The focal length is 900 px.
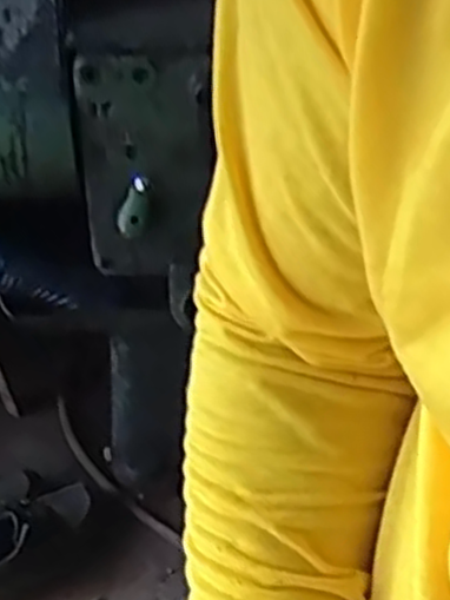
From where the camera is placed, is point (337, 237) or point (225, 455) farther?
point (225, 455)

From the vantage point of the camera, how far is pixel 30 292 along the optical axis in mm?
1294

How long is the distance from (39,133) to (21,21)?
0.113m

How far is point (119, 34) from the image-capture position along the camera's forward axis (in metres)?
1.025

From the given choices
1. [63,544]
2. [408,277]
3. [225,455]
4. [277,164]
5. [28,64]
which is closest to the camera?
[408,277]

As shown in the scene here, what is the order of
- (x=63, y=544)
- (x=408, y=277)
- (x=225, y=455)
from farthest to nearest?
(x=63, y=544) → (x=225, y=455) → (x=408, y=277)

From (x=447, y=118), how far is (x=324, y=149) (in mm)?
67

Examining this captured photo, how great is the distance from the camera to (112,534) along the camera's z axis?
4.683 feet

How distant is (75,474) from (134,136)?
632 millimetres

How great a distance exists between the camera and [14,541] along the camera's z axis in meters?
1.309

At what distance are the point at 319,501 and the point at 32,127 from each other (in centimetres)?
79.6

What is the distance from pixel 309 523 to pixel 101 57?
31.00 inches

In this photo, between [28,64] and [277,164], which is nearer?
[277,164]

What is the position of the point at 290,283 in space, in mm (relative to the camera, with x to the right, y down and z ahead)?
(23, -5, 324)

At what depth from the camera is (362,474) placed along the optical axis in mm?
351

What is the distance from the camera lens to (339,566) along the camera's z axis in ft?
1.112

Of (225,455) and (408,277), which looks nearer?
(408,277)

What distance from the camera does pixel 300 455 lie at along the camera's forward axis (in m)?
0.342

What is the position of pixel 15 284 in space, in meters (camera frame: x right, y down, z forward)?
(-0.289, -0.016, 1.289)

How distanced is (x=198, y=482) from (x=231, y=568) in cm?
4.0

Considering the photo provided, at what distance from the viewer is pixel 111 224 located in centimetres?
112.3

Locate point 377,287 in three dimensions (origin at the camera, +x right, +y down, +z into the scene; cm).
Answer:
(4.4, -0.3, 25.7)

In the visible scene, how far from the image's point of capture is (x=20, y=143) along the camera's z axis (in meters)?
1.059
